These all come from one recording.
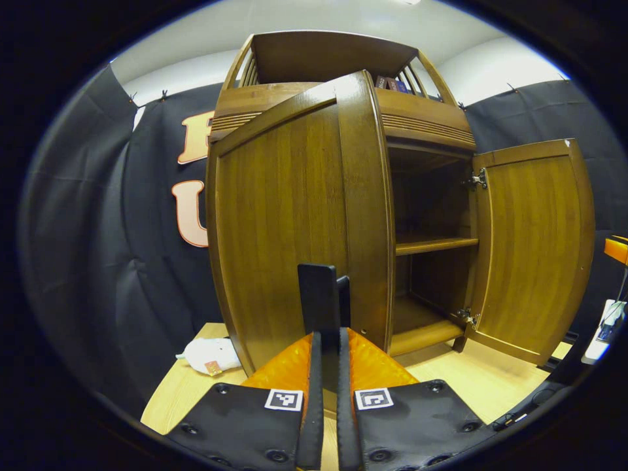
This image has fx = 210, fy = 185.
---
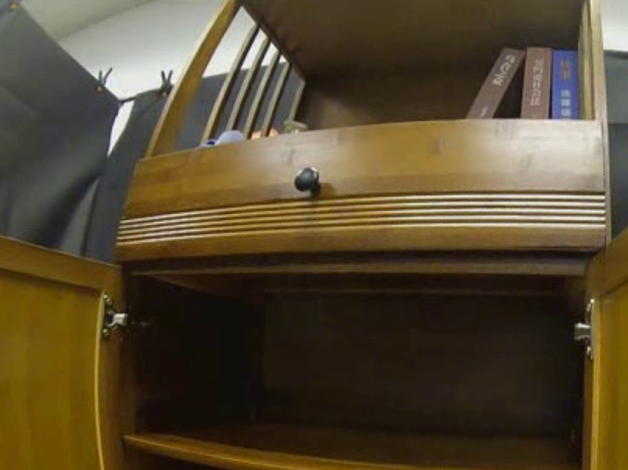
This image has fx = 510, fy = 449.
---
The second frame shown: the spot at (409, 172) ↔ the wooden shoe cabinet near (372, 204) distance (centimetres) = 5
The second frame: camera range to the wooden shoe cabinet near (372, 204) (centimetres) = 48
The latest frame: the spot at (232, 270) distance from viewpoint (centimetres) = 54
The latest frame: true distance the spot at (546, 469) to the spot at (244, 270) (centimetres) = 39
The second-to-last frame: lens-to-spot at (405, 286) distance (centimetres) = 64
